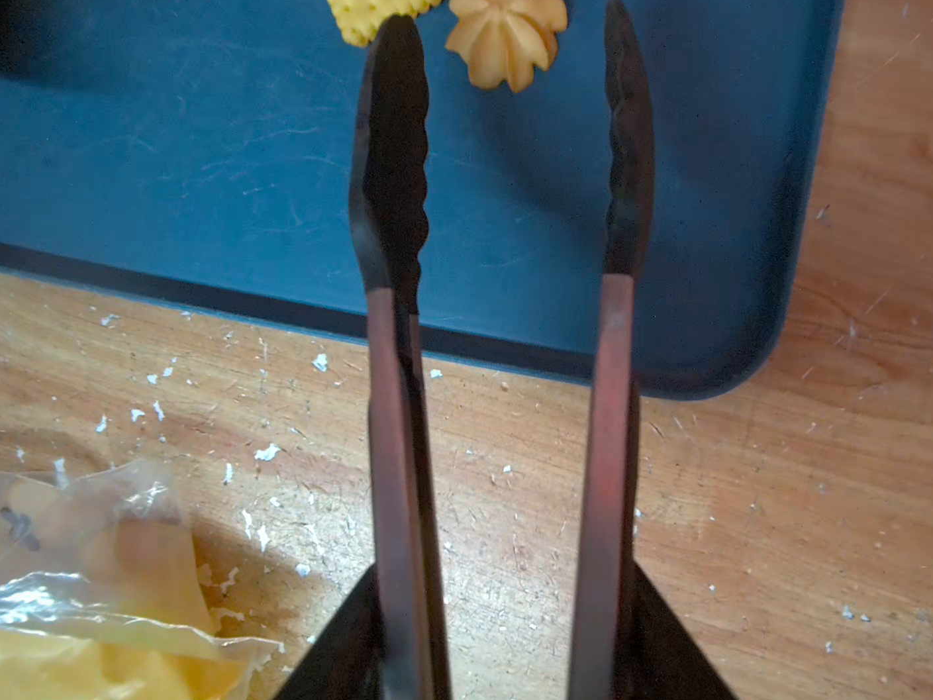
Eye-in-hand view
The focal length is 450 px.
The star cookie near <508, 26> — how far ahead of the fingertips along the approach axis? 133 millimetres
